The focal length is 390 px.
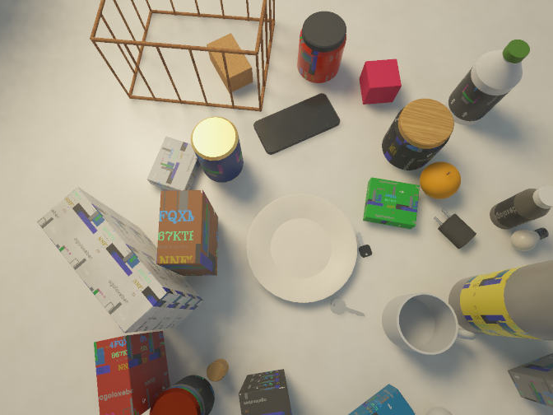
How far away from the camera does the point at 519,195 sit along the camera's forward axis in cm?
60.1

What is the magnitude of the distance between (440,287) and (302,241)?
0.23 metres

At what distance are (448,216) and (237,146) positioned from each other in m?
0.36

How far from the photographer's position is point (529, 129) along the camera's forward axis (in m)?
0.72

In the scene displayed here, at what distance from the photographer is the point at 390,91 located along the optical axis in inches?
27.36

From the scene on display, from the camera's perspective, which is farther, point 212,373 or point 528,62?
point 528,62

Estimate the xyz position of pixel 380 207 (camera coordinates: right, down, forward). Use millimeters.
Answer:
(169, -1, 651)

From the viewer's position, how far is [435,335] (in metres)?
0.61

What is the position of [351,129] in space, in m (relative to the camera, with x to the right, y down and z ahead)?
(0.135, -0.141, 0.717)

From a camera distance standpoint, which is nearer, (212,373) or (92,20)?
(212,373)

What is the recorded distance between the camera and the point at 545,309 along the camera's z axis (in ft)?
1.37

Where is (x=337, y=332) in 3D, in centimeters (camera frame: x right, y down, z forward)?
(9.6, 19.6, 62.3)

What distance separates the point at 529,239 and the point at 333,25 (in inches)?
18.09

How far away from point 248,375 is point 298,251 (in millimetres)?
208

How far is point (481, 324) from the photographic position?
0.56 m

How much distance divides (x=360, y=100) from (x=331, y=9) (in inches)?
8.28

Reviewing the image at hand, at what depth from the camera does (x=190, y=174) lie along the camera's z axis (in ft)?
2.17

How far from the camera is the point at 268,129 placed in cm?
70.7

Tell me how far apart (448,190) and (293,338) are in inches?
13.37

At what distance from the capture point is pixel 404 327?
2.040 ft
